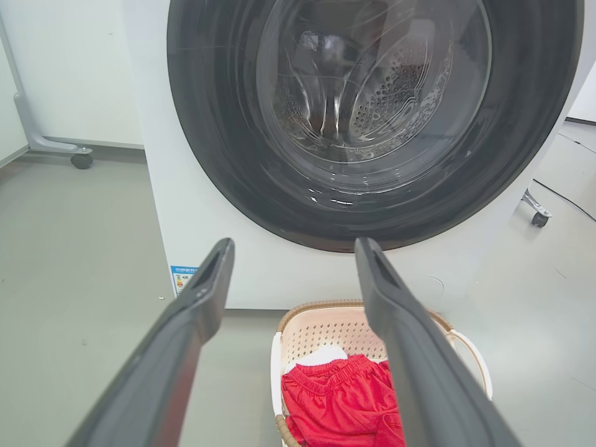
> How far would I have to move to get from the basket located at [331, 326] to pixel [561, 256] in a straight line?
About 1.10 meters.
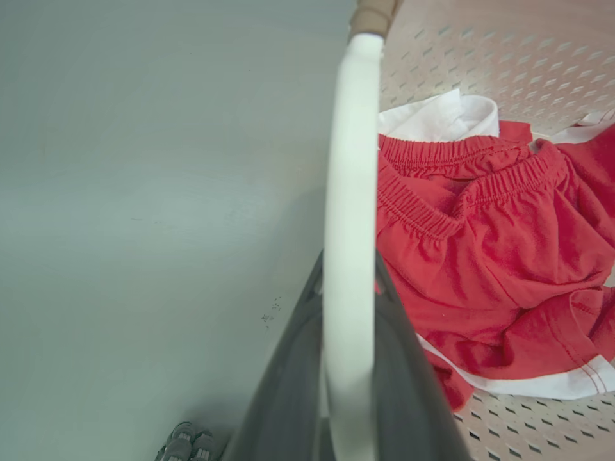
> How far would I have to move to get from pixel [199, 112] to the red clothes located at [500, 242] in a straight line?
About 0.31 meters.
